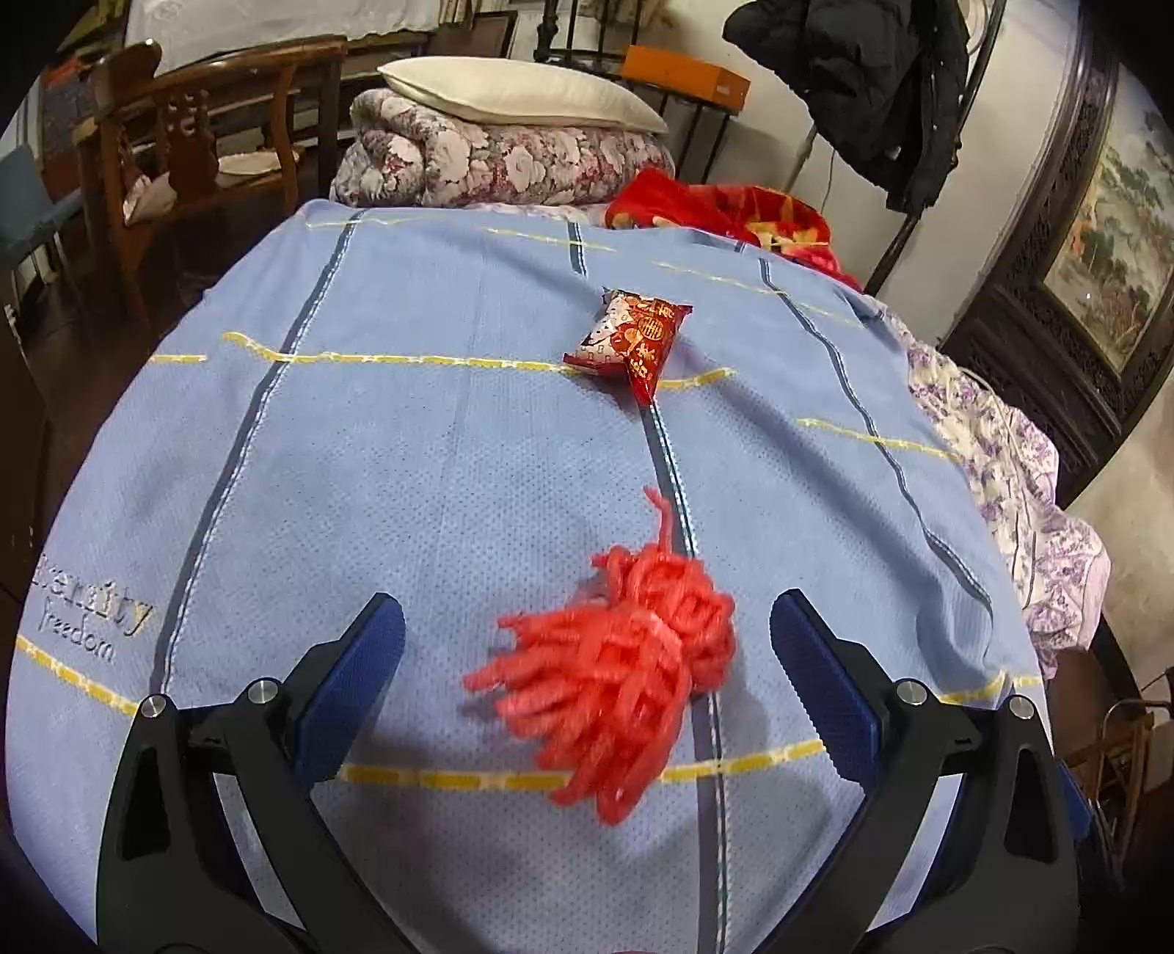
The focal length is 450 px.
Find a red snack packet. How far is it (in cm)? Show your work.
Pixel: (631, 337)
Endpoints: (593, 325), (668, 356)
Size in pixels = √((668 − 593)² + (356 − 325)²) = 81 px
Physical size ≈ 3.5 cm
Distance = focal length × physical size ÷ size in pixels = 450 × 3.5 ÷ 81 = 19.4 cm
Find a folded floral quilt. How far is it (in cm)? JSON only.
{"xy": [506, 161], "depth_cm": 71.1}
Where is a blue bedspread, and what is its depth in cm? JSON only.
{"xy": [410, 470], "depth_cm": 14.5}
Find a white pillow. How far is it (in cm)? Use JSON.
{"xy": [513, 91], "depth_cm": 67.1}
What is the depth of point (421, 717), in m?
0.098
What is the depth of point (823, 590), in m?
0.147
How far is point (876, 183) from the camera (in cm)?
69.4
